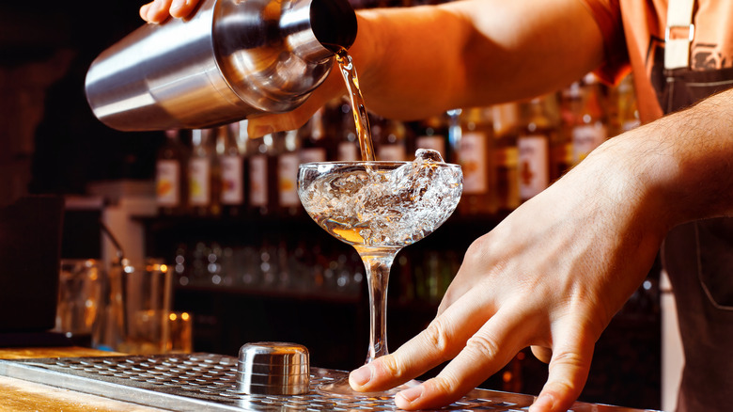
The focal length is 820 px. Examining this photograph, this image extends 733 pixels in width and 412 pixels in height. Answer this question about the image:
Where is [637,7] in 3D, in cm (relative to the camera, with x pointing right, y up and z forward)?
(44, 32, 134)

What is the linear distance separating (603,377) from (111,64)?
6.30 ft

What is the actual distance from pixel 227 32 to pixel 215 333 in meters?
3.10

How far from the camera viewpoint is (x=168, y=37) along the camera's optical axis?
101 cm

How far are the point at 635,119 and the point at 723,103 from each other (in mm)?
1833

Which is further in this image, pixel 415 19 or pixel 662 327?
pixel 662 327

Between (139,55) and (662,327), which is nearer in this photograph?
(139,55)

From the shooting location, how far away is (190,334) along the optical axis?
1864mm

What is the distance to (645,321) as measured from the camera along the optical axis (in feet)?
7.94

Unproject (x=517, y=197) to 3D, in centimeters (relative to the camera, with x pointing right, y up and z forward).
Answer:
(49, 3, 269)

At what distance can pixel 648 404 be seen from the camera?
96.2 inches

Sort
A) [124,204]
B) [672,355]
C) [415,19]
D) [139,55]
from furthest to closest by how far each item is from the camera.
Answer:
[124,204] > [672,355] > [415,19] > [139,55]

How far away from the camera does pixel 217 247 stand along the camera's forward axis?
376 centimetres

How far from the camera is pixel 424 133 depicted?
121 inches

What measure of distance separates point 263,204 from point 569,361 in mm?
2845

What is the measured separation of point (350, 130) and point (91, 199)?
4.47 ft

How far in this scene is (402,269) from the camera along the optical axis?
309cm

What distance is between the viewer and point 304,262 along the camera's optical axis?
3467mm

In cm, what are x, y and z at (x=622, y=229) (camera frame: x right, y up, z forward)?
(23, -2, 72)

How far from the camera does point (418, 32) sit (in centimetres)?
126

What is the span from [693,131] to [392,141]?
2341 millimetres

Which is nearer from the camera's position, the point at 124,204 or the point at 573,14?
the point at 573,14

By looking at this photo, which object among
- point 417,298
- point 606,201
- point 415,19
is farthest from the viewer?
point 417,298
